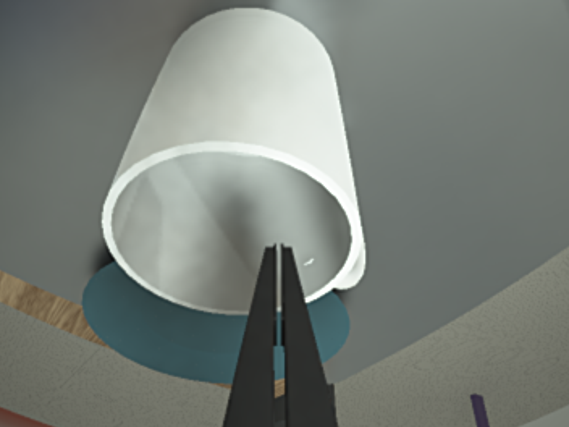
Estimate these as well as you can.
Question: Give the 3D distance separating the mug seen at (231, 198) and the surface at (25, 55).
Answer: 0.133 meters

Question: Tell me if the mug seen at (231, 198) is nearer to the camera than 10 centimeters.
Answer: no

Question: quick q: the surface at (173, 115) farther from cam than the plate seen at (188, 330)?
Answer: no

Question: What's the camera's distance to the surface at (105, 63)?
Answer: 0.203 meters

